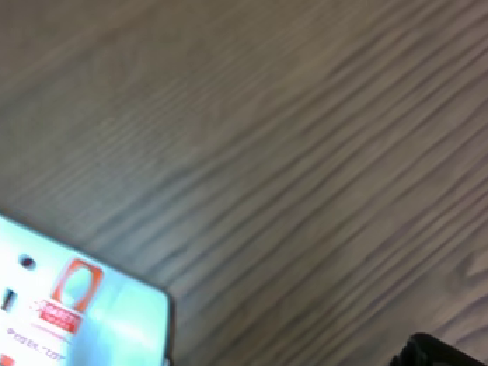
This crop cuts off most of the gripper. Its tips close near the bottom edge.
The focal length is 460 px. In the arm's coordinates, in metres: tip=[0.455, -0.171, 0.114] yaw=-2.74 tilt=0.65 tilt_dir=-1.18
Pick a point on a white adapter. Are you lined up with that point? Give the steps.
White adapter: at (53, 323)
Spot straight below the gripper: (182, 319)
Gap right in the picture ≈ -0.053 m
Gap up in the picture ≈ 0.000 m
Picture right, in the arm's axes = (cos(yaw), sin(yaw)) = (cos(-2.74), sin(-2.74)) = (-0.920, -0.391)
Picture up, in the arm's axes = (-sin(yaw), cos(yaw)) = (0.391, -0.920)
Move = gap right * picture right + gap up * picture up = -0.053 * (-0.920, -0.391) + 0.000 * (0.391, -0.920) = (0.049, 0.021) m
Goal = tip + move = (0.455, -0.171) + (0.049, 0.021) = (0.504, -0.150) m
Distance to move = sqrt(0.049^2 + 0.021^2) = 0.053 m
Lined up (within 0.02 m)? 0.053 >= 0.02, so no
